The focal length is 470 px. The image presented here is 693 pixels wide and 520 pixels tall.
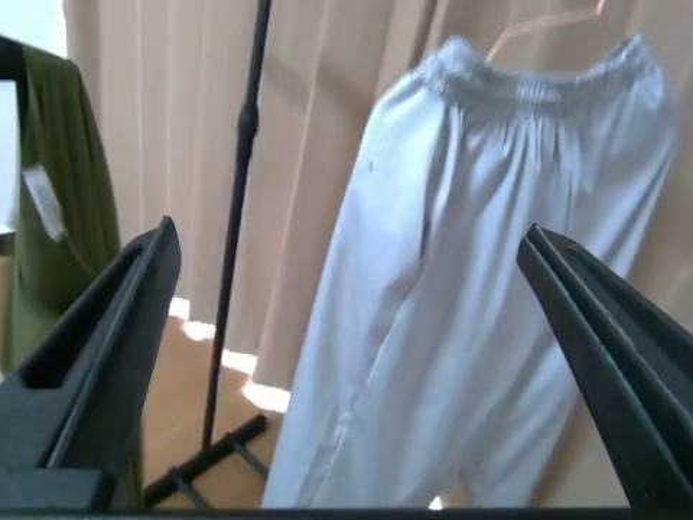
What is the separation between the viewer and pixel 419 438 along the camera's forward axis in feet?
1.828

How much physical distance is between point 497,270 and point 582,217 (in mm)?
117

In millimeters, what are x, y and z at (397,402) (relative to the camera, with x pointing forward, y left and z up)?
(518, -55, -156)

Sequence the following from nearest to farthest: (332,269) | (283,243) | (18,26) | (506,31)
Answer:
(332,269)
(506,31)
(283,243)
(18,26)

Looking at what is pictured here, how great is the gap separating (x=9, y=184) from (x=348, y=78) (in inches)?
57.61

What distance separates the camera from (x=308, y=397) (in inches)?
20.19

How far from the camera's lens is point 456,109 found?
16.66 inches

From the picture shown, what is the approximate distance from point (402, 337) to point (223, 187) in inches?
28.70

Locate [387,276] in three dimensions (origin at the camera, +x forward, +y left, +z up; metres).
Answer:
(0.445, -0.038, -0.016)

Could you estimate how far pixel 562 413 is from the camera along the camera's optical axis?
68.6cm

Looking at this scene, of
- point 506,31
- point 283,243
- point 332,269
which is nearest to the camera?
point 332,269

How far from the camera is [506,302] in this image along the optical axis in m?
0.517

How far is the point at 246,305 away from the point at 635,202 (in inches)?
34.75

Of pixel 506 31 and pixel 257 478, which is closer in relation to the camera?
pixel 506 31

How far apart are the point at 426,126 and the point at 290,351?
2.671ft

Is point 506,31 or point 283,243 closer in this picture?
point 506,31

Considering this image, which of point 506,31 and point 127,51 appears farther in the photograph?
point 127,51

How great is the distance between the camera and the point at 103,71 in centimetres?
119.5

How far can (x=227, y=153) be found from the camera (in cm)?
102.9

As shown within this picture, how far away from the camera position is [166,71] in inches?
41.58

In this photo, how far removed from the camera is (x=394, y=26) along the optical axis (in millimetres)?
738

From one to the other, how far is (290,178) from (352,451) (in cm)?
58.5

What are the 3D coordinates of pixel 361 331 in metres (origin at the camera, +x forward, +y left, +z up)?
(0.473, -0.014, -0.072)
